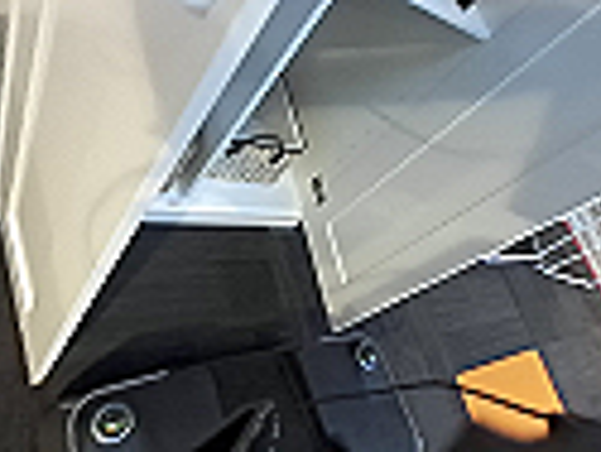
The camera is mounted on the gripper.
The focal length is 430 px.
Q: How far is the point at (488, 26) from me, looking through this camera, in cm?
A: Approximately 78.1 cm.
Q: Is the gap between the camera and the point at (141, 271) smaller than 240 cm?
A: Yes.
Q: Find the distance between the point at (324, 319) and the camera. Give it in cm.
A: Approximately 129.5 cm.
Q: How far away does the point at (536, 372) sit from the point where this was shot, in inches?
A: Approximately 68.1 in.
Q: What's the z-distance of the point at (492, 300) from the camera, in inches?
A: Approximately 71.2 in.
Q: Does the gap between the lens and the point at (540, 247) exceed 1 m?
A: Yes.
